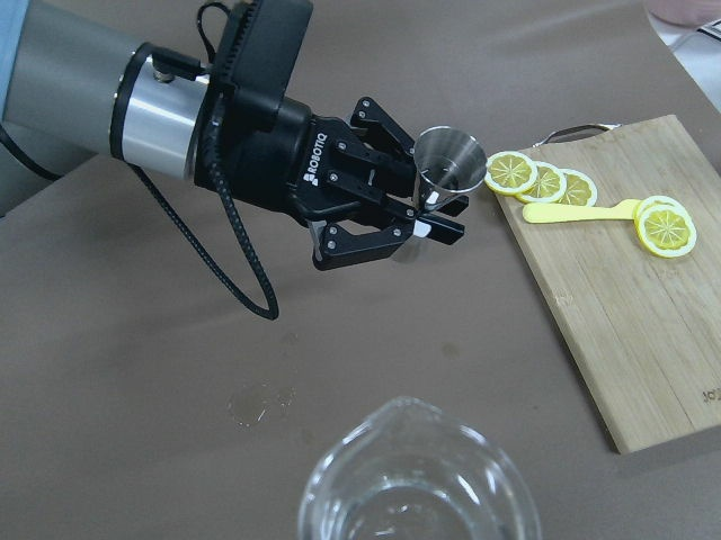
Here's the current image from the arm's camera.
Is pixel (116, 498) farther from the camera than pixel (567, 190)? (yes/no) No
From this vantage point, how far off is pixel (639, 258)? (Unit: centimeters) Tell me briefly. Pixel (639, 258) has a depth from the camera of 52.4cm.
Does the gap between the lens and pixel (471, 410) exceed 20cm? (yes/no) Yes
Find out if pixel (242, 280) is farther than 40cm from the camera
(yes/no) Yes
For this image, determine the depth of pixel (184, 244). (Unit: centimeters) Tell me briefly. The z-distance from the camera to pixel (184, 244) is 56.0cm.
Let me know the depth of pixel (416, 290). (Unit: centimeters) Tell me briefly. From the lens, pixel (416, 290) is about 53.0cm away.
